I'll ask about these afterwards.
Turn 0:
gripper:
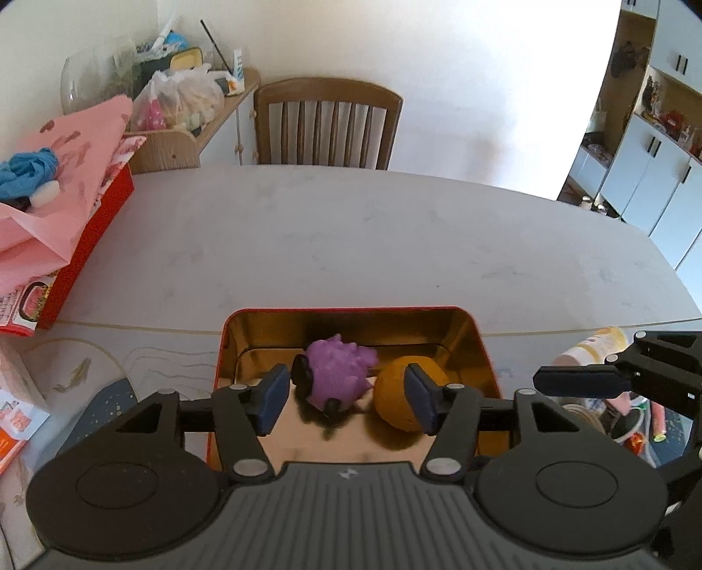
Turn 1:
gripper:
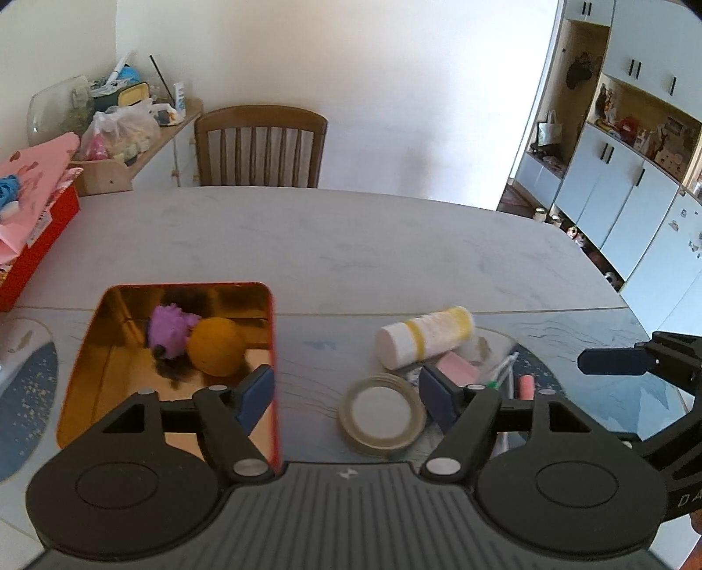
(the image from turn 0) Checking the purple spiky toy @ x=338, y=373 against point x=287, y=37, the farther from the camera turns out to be point x=287, y=37.
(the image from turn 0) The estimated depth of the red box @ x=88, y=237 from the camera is 31.5 cm.
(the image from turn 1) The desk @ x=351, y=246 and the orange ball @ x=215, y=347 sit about 26.8 cm from each other.
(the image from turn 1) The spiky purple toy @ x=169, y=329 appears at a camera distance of 26.7 cm.
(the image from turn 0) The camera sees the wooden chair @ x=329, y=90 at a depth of 85.9 cm.
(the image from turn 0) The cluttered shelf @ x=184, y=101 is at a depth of 47.5 cm.
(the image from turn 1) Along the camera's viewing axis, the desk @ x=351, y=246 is 47.3 cm out.
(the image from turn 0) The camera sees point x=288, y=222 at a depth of 38.7 cm.
